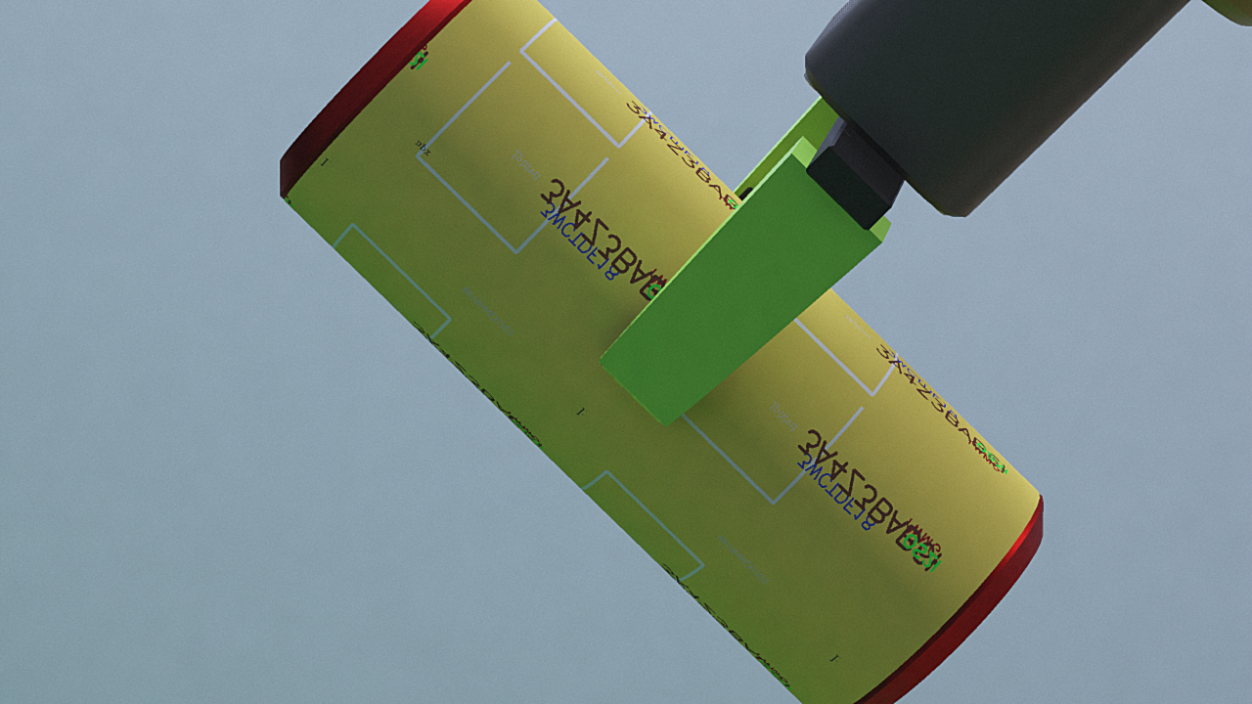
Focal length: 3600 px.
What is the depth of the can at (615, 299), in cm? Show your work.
Real size ~ 13.4 cm
Endpoints: (369, 60), (965, 639)
Size in the image = sqrt((965 - 369)**2 + (639 - 60)**2) = 831 px
Depth = focal length * real size / size in the image = 3600 * 13.4 / 831 = 58.1 cm
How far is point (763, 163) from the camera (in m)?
0.619
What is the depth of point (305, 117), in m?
3.737
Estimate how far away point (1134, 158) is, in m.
3.627
